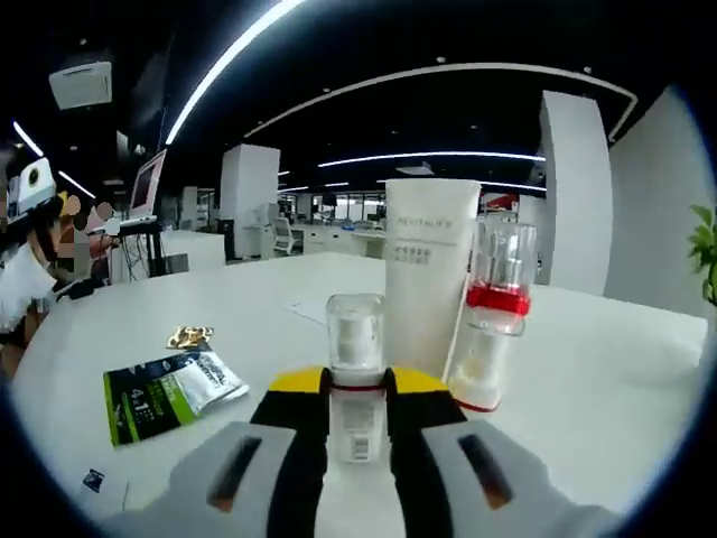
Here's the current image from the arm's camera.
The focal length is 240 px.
Range to the spot at (361,161)?

Around 4.77 meters.

Can you estimate how far the spot at (540,165) is from the spot at (399,385)?

Around 5.04 meters.

please estimate depth for the spot at (399,385)

Around 0.09 meters.

Quick one: the spot at (398,322) or the spot at (182,123), which is farther out from the camera?

The spot at (182,123).

